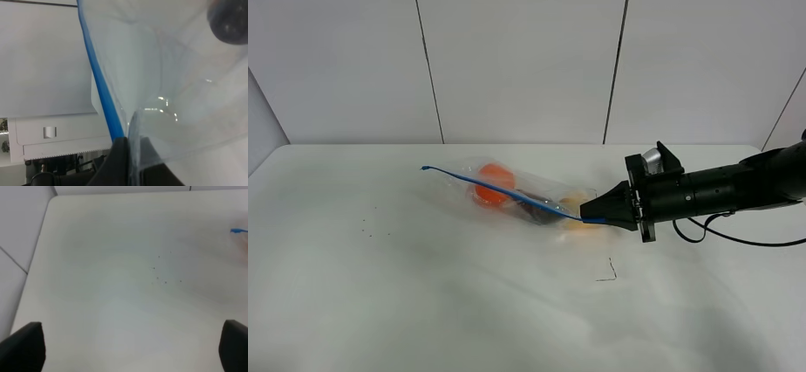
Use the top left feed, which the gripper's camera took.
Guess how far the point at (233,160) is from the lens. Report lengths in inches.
4.1 inches
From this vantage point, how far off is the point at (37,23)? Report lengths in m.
0.721 metres
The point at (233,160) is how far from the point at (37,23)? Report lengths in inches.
28.9 inches
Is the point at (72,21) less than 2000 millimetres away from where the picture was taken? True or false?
true
